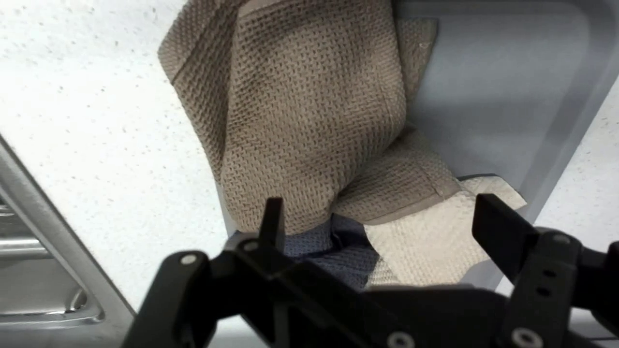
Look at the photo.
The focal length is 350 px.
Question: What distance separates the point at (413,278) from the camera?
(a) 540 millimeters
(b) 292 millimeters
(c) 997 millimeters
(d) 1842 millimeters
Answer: (b)

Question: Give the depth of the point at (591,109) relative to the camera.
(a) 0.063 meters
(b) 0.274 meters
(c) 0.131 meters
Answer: (b)

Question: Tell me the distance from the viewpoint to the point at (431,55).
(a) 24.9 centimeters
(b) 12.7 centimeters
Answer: (a)

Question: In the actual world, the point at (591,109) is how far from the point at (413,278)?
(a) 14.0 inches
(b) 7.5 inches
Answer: (b)

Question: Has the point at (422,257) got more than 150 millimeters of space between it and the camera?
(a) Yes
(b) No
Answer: (a)

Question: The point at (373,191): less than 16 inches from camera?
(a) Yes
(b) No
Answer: (a)

